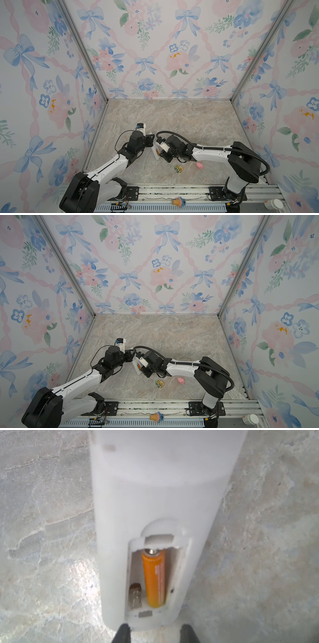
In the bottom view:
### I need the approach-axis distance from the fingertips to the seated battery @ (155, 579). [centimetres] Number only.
1.4

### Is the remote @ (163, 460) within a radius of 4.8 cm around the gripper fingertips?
no

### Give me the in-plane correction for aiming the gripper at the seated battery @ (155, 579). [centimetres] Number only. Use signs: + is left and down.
(-0.1, -1.9)

